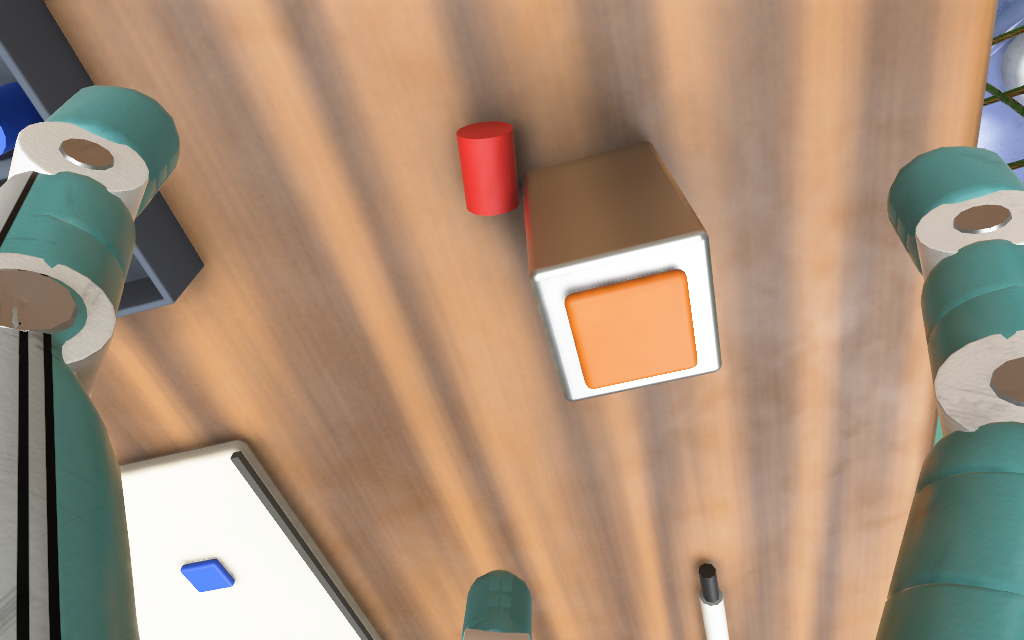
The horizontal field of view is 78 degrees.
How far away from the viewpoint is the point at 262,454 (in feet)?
1.05

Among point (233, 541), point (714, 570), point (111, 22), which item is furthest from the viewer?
point (714, 570)

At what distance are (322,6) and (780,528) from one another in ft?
1.12

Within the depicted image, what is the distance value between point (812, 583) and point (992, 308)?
375mm

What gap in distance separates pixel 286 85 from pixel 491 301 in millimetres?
114

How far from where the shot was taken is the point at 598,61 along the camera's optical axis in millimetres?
219

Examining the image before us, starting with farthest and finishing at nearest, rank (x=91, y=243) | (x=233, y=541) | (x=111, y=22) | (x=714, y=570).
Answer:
(x=714, y=570), (x=233, y=541), (x=111, y=22), (x=91, y=243)

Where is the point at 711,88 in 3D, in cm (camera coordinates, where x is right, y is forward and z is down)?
(7.1, 22.4, -8.2)

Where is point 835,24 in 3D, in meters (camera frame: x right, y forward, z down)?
(0.109, 0.213, -0.100)

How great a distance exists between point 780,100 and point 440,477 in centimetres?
23.4

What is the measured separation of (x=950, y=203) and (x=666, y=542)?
306 mm

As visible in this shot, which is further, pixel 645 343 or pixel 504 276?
pixel 504 276

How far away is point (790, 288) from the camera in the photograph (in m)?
0.27

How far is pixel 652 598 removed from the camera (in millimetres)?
394

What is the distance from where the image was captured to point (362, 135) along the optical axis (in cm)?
23.2

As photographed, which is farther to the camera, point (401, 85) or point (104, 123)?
point (401, 85)

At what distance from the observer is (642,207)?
0.618 feet

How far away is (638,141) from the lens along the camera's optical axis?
23.5 cm

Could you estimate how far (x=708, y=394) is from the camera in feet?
0.99

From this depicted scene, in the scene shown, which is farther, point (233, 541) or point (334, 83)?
point (233, 541)

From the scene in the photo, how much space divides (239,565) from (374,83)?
274mm

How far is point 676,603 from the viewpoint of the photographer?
397 millimetres

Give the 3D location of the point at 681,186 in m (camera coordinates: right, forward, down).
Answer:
(0.066, 0.244, -0.052)
